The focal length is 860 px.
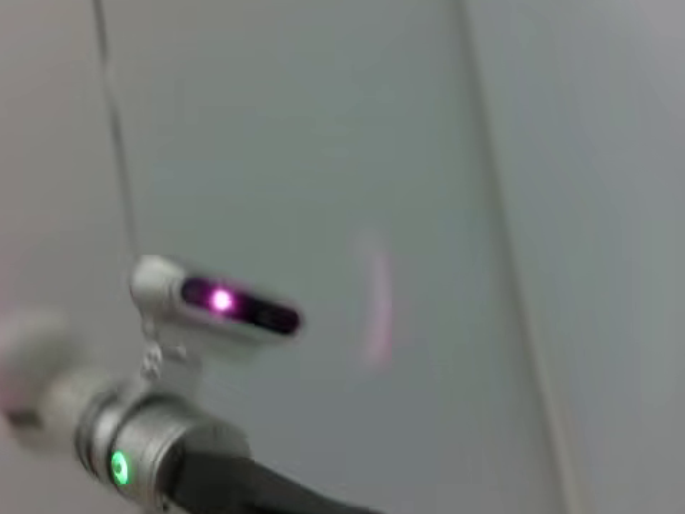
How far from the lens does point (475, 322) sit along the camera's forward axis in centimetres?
82.9

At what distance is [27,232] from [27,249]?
1.5cm

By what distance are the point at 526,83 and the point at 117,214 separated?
1.294 ft

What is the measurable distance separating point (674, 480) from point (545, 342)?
17.3 cm

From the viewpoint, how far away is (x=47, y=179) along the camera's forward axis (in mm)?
765

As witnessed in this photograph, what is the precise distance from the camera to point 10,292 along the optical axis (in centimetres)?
74.2

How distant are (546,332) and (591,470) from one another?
131 millimetres

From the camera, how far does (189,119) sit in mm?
800

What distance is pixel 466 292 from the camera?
0.83m

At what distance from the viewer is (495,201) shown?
853 mm

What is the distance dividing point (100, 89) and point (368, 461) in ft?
1.36

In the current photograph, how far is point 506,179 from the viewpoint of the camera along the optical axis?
2.790ft

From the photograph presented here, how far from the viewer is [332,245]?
81.0 cm

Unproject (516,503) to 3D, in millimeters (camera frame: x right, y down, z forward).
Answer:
(164, 232, 811)

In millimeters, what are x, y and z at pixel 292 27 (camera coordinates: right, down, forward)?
(-48, -218, 836)

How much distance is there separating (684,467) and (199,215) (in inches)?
18.17

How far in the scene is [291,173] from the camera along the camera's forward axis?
812 millimetres

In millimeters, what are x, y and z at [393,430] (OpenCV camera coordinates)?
(48, 160, 797)
